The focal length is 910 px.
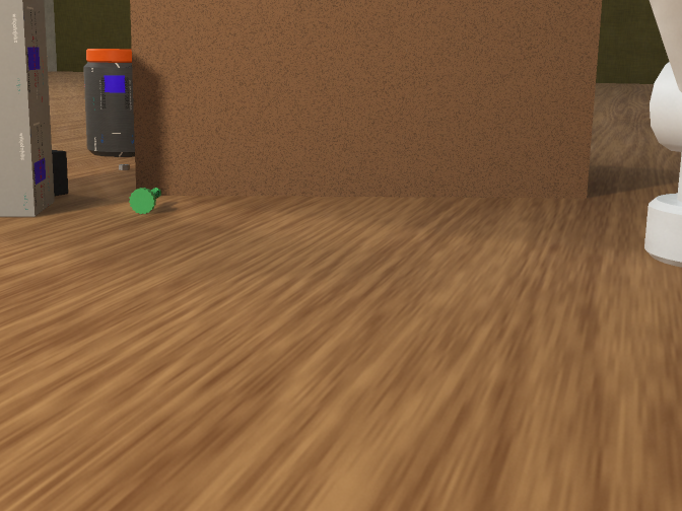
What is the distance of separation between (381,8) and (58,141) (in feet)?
1.963

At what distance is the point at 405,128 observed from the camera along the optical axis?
0.758m

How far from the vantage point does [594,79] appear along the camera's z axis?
75.9 centimetres

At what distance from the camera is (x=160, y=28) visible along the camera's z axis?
28.70 inches

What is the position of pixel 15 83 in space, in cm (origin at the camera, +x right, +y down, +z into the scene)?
(-22.7, -12.0, 62.9)

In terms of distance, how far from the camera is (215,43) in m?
0.734

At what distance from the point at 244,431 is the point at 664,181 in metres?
0.696

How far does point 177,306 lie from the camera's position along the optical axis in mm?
433

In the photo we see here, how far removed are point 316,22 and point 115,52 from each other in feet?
1.130

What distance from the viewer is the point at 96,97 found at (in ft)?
3.297

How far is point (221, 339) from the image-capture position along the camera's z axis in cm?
38.6

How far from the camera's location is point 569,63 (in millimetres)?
755

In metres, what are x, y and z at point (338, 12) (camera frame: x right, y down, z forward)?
(-0.002, -0.196, 0.735)

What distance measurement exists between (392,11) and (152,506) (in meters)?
0.567

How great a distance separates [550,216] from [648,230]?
5.47 inches

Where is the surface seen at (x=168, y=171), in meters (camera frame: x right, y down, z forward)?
(-0.143, -0.070, 0.755)

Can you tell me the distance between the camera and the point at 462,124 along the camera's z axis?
0.760 m
